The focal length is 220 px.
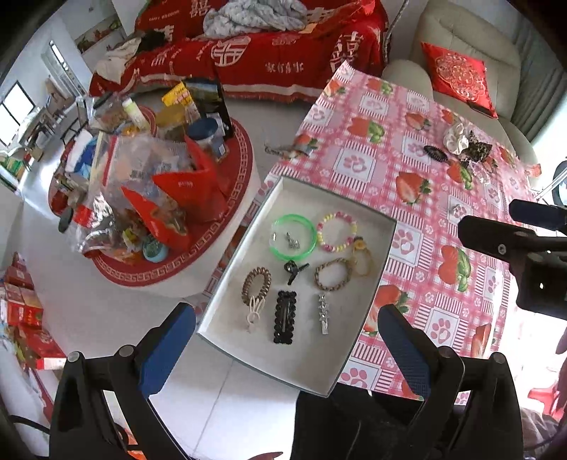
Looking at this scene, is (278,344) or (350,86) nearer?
(278,344)

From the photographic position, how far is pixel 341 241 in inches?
13.63

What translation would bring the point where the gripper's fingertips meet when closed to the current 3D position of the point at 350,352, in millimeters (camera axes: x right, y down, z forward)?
(88, 116, 131)

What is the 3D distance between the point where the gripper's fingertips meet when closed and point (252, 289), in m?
0.205

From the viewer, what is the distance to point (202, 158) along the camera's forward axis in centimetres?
47.9

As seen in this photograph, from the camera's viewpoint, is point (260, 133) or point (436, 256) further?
point (260, 133)

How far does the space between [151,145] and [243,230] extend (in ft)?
1.649

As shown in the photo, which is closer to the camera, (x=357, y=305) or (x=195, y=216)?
(x=357, y=305)

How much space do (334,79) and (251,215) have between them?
47.5cm

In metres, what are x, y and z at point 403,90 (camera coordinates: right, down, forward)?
(0.375, -0.484, 0.496)

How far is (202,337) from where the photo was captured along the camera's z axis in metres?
0.280

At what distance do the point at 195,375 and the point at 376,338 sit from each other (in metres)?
0.837

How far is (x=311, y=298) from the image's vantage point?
0.320 m

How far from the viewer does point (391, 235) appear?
1.046 ft

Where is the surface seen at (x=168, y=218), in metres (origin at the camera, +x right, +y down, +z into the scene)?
(-0.302, -0.061, 0.502)

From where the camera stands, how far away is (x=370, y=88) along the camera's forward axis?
0.497 metres

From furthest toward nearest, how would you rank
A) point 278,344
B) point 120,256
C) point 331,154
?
point 120,256 > point 331,154 > point 278,344

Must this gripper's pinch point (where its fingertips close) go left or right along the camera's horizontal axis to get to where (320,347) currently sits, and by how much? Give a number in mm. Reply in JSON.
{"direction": "right", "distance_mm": 51}

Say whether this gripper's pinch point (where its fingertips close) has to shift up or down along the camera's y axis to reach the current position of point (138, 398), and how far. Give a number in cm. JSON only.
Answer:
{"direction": "down", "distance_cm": 1.6}

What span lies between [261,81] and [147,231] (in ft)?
3.576

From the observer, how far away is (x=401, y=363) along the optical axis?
0.255ft

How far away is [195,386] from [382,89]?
1327 millimetres

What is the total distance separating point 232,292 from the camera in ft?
1.084

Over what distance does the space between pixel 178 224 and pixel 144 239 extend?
0.494ft

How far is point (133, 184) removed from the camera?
1.726 ft

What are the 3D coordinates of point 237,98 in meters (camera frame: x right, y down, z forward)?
(-0.333, -0.993, 1.257)

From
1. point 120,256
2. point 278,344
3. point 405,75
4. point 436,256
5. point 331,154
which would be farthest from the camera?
point 405,75
